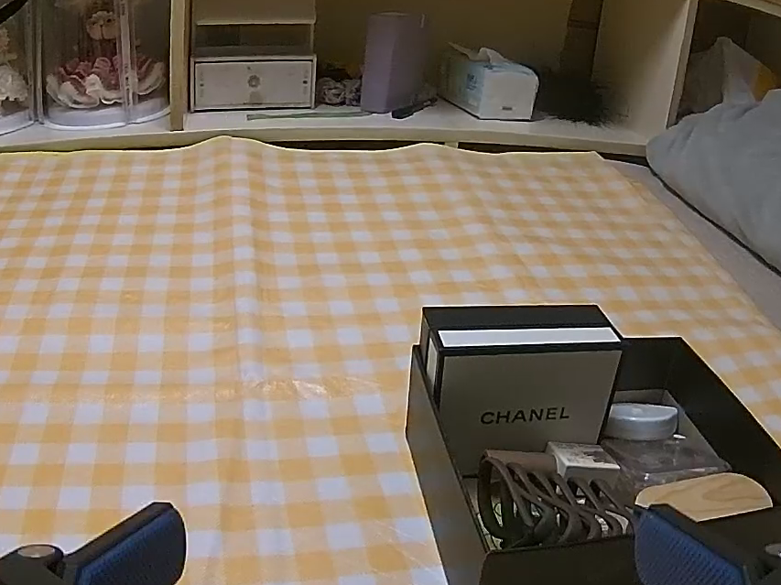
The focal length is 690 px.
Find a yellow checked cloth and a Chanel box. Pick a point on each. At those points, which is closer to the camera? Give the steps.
Yellow checked cloth: pixel (17, 349), depth ≈ 44.1 cm
Chanel box: pixel (521, 378), depth ≈ 37.2 cm
Comparison: 37.2 < 44.1
Answer: Chanel box
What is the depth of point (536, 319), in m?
0.389
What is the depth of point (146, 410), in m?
0.418
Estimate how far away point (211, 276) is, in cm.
55.0
